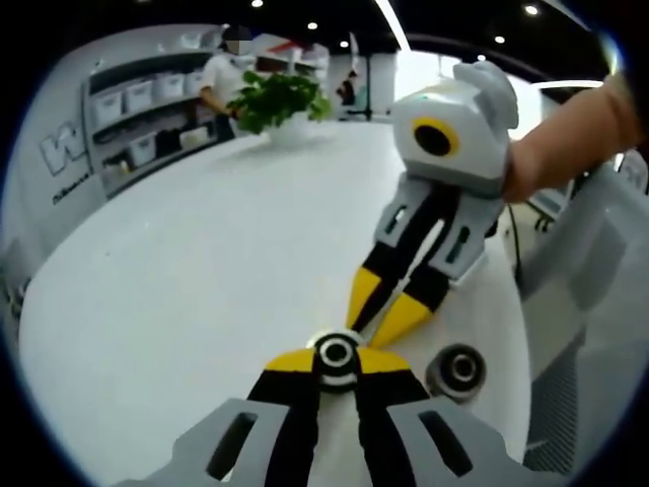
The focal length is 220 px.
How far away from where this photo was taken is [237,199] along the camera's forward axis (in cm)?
35.2

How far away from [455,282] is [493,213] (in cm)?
5.1

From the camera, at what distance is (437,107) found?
8.4cm

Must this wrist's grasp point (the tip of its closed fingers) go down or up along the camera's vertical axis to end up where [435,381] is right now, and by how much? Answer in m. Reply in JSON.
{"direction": "down", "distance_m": 0.024}

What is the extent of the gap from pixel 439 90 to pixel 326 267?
0.18 m

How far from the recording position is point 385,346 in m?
0.14

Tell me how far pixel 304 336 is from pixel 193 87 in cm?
241.1

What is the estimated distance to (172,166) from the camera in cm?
73.0

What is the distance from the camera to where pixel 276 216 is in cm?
29.4

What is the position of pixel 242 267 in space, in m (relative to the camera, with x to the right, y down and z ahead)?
(-0.093, 0.019, 0.213)

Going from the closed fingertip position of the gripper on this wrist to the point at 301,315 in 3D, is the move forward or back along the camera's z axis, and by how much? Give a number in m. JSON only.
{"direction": "forward", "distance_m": 0.052}

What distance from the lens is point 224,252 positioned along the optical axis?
0.23 m

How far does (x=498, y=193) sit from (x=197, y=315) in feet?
0.83

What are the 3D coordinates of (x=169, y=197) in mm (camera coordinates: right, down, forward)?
(-395, -127, 408)

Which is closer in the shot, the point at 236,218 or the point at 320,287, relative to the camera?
the point at 320,287

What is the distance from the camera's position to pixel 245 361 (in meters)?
0.13

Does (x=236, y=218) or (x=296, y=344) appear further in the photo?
(x=236, y=218)

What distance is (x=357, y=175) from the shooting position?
1.383 ft

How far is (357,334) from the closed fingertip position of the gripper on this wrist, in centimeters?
2.2

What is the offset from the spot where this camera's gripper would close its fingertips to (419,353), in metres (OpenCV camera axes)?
(0.061, 0.018, 0.020)

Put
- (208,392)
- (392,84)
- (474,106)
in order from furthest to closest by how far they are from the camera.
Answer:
(392,84)
(208,392)
(474,106)

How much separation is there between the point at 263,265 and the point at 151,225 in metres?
0.29

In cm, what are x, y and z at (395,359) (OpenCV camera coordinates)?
(3.1, 5.3, 9.1)

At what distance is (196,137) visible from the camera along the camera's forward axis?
176.7 centimetres

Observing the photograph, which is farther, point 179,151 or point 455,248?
point 179,151

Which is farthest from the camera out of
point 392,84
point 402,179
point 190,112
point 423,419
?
point 392,84

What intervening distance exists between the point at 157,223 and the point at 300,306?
1.116 ft
